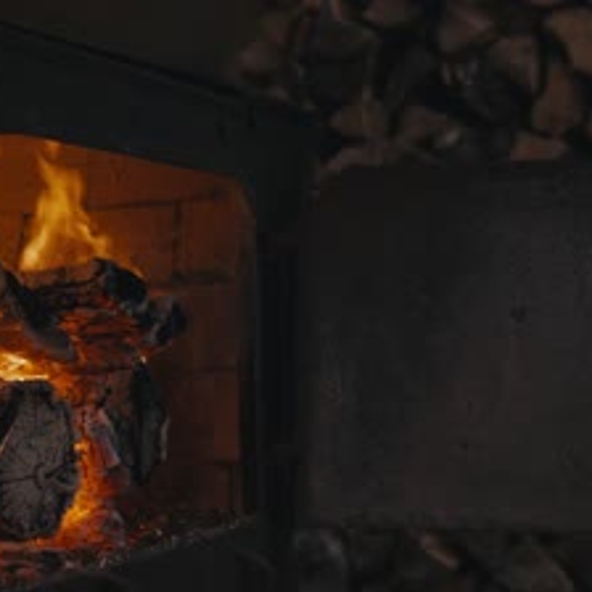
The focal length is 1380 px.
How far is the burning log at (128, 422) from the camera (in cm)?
190.9
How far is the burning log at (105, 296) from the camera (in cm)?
182.3
